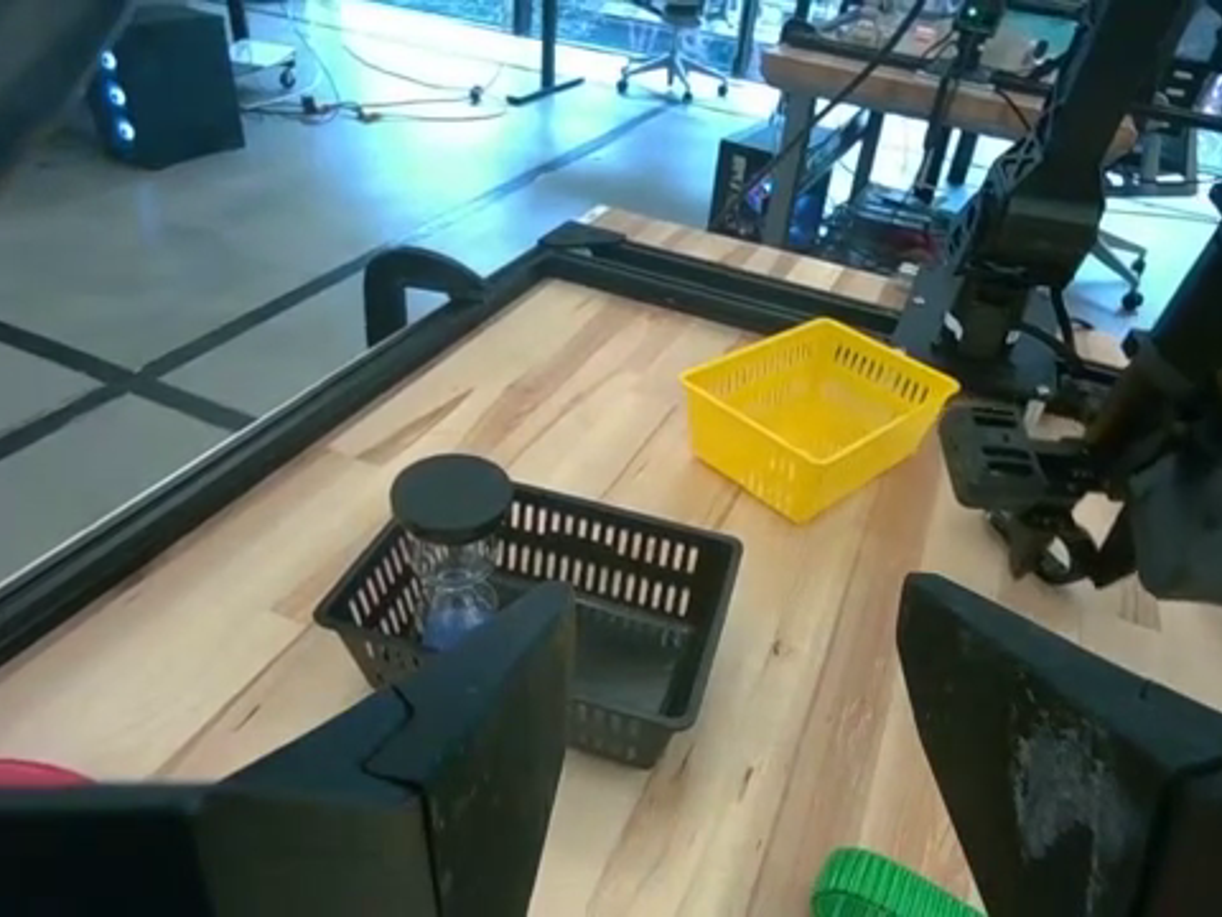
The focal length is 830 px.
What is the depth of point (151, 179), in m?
3.046
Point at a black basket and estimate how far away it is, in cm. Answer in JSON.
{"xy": [647, 569], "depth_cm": 39.8}
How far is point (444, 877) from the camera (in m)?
0.061
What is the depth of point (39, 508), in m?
1.616
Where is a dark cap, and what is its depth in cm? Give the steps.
Pixel: (454, 487)
Edges: (390, 499), (510, 499)
Apparent size = 510 - 390 = 120 px
Actual size ≈ 4.4 cm
Distance = focal length · actual size / apparent size = 830 · 4.4 / 120 = 30.4 cm
